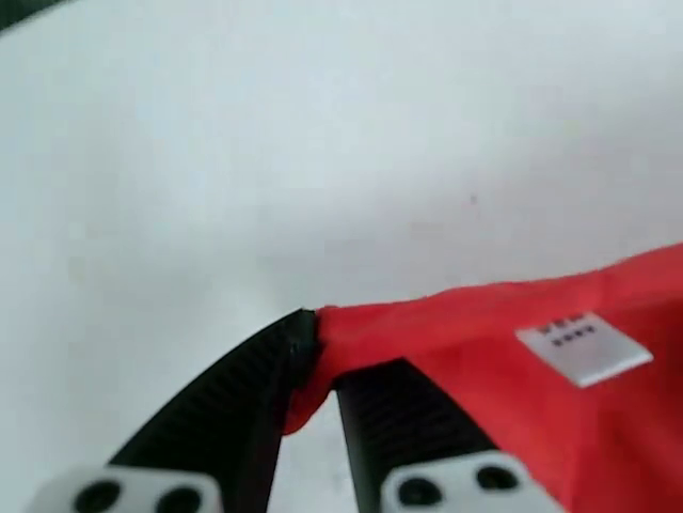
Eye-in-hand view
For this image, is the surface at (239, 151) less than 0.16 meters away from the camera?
no

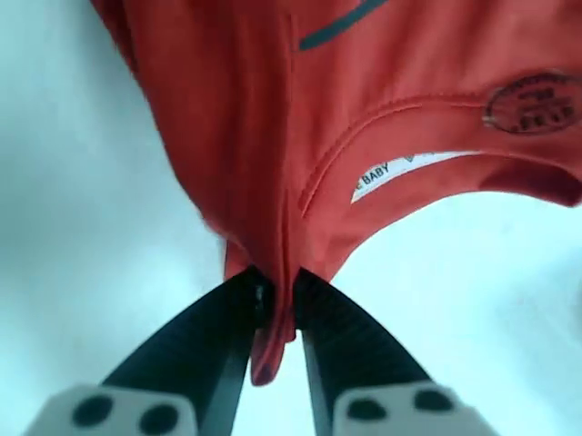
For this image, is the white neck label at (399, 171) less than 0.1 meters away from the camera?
no

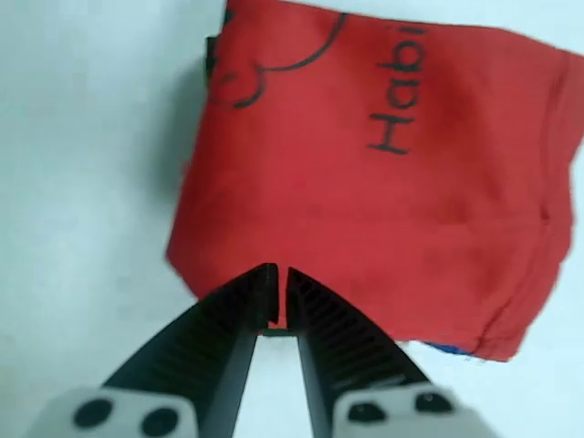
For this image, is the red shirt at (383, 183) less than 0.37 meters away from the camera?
yes

